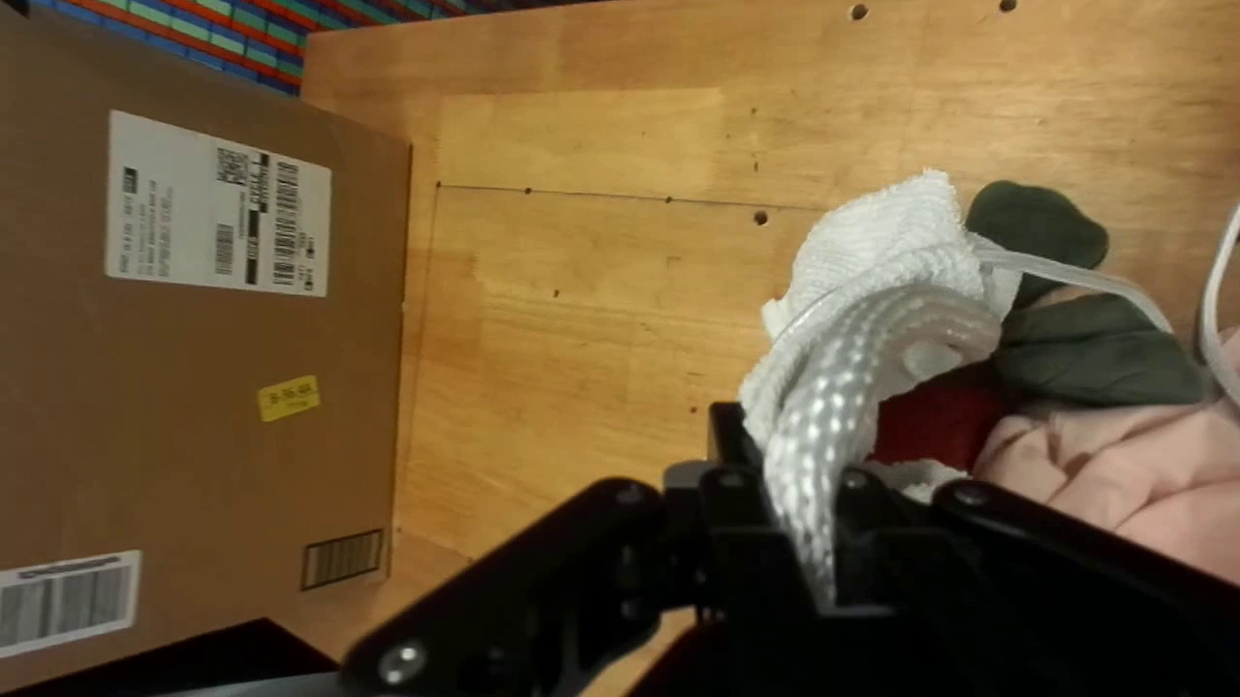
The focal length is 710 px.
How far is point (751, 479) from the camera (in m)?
0.128
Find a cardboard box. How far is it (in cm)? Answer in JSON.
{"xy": [200, 395], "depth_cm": 48.8}
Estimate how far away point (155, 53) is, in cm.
45.3
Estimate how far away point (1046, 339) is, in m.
0.334
